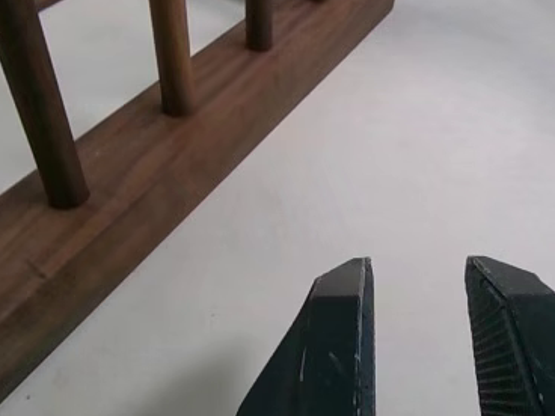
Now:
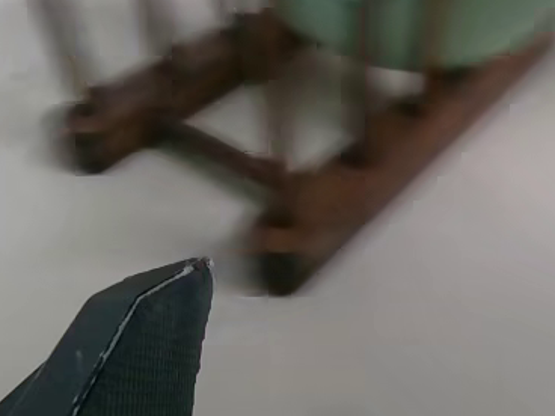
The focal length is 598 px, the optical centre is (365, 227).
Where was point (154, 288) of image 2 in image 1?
on the gripper
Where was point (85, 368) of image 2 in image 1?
on the gripper
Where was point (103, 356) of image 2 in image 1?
on the gripper
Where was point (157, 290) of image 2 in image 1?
on the gripper
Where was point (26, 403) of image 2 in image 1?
on the gripper
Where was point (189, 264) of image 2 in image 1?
on the gripper
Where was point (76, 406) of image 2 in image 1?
on the gripper
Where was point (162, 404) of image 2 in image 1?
on the gripper
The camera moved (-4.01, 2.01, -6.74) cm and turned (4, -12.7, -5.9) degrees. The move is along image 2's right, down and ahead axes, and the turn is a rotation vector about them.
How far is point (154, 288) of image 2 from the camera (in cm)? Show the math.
In image 1: it moves with the camera, so can't triangulate
Depth by eye ≈ 8.0 cm
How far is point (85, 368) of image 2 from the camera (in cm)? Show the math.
In image 1: it moves with the camera, so can't triangulate
Depth by eye ≈ 6.4 cm
